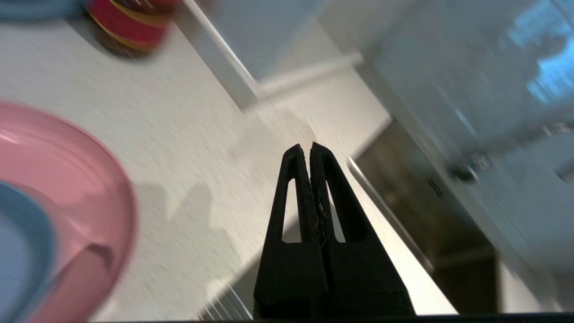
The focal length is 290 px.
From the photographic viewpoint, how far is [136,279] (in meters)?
0.258

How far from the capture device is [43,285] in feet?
0.720

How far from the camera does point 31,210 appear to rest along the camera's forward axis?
232 millimetres

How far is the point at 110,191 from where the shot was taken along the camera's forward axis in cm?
27.8

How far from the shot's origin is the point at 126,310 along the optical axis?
0.242m

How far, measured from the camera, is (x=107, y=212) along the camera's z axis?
268mm

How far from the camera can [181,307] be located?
0.266 m
